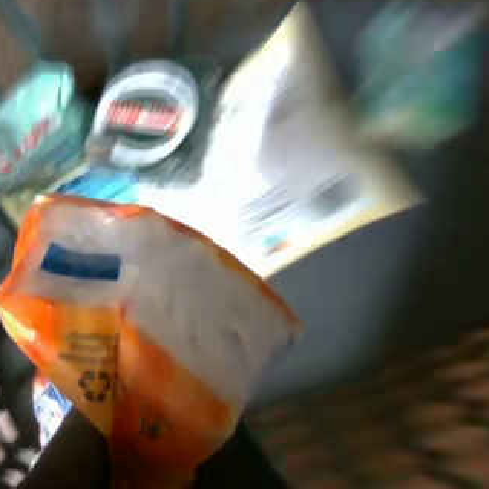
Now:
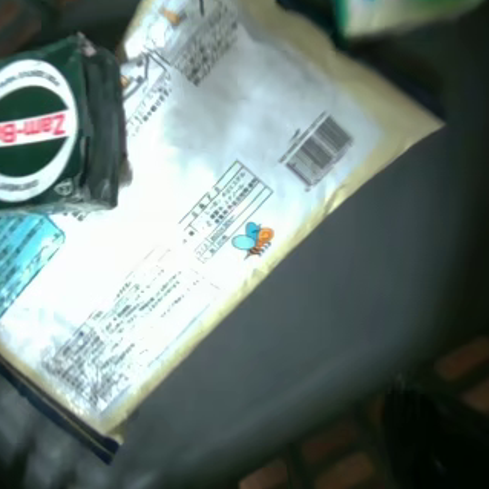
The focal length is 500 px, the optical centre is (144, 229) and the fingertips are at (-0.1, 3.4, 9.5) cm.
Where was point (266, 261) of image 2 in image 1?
[279, 261]
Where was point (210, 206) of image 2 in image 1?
[255, 209]
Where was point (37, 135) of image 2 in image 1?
[154, 126]
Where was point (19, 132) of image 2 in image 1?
[141, 120]
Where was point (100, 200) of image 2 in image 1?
[184, 180]
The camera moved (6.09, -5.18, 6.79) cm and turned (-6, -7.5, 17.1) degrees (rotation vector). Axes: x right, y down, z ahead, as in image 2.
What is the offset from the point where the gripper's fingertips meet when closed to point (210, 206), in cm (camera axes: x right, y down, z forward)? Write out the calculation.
Same point in image 1: (255, 209)
Lens distortion: small
Corrected for the turn = (255, 209) rotated by (6, 7.5, -17.1) degrees = (308, 111)
Shift in x = 308 − 210 = 98 px
Pixels from centre = 308 − 144 = 164 px
Depth = (focal length × move right − pixels from centre × move ahead) / shift = (500 × 6.09 − 164 × 6.79) / 98 = (3045 − 1113.56) / 98 = 1931.44 / 98 = 19.7 cm
Right of the camera = (x − centre x) × depth / focal length = (210 − 144) × 19.7 / 500 = 2.6 cm
Down from the camera = (y − centre y) × depth / focal length = (206 − 229) × 19.7 / 500 = -0.9 cm
From the fingertips = (right, down, depth) − fingertips = (2.6, -0.9, 19.7) − (-0.1, 3.4, 9.5) = (2.7, -4.3, 10.2) cm
Would closing now pinch that exact spot? no
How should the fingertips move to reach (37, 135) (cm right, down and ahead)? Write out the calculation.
Same point in image 1: (154, 126)
Lens distortion: small
Corrected for the turn = (154, 126) rotated by (6, 7.5, -17.1) degrees = (180, 62)
Shift in x = 180 − 37 = 143 px
Pixels from centre = 180 − 144 = 36 px
Depth = (focal length × move right − pixels from centre × move ahead) / shift = (500 × 6.09 − 36 × 6.79) / 143 = (3045 − 244.44) / 143 = 2800.56 / 143 = 19.6 cm
Right of the camera = (x − centre x) × depth / focal length = (37 − 144) × 19.6 / 500 = -4.2 cm
Down from the camera = (y − centre y) × depth / focal length = (135 − 229) × 19.6 / 500 = -3.7 cm
From the fingertips = (right, down, depth) − fingertips = (-4.2, -3.7, 19.6) − (-0.1, 3.4, 9.5) = (-4.1, -7.1, 10.1) cm
Would closing now pinch that exact spot? no
